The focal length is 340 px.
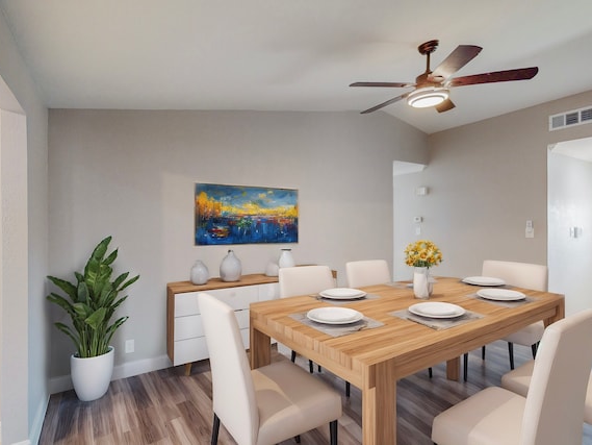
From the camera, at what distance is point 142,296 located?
2893mm

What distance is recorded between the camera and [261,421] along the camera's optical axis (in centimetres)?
143

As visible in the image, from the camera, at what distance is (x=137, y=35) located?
1730 mm

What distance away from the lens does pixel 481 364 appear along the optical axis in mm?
3092

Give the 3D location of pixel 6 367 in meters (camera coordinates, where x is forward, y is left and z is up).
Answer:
(1.77, 1.56, -0.78)

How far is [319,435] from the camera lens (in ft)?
6.81

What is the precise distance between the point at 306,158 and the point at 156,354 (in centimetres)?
249

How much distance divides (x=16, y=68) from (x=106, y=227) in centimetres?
137

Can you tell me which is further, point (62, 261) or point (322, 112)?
point (322, 112)

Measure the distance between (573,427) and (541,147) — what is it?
3.52m

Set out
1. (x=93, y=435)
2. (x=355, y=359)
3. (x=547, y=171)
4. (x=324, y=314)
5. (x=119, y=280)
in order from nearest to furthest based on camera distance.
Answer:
1. (x=355, y=359)
2. (x=324, y=314)
3. (x=93, y=435)
4. (x=119, y=280)
5. (x=547, y=171)

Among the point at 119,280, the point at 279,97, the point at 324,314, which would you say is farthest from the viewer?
the point at 279,97

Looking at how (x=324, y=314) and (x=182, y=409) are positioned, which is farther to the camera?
(x=182, y=409)

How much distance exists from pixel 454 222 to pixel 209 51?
4.10 m

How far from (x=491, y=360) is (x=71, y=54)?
13.0ft

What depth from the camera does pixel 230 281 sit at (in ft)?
10.2

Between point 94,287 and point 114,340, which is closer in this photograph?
point 94,287

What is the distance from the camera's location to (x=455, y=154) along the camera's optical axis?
190 inches

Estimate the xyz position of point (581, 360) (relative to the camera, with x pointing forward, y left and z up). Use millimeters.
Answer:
(1307, -1064, -513)

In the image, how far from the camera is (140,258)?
2.89 m

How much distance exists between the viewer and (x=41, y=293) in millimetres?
2241

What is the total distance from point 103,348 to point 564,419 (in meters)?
2.69

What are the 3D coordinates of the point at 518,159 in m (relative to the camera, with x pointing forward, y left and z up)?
(4.17, -2.67, 0.75)
